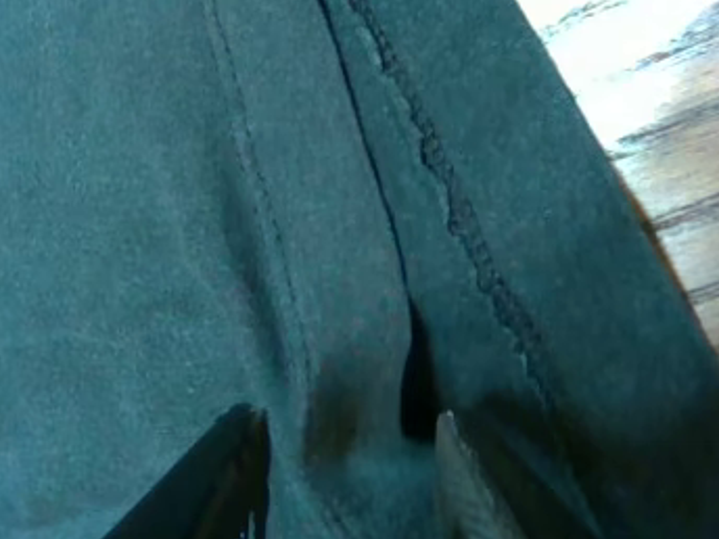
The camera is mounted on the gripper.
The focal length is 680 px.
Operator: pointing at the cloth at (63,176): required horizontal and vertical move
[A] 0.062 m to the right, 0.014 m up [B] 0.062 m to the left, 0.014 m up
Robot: [B] 0.062 m to the left, 0.014 m up
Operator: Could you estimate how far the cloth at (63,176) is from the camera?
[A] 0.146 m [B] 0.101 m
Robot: [A] 0.146 m
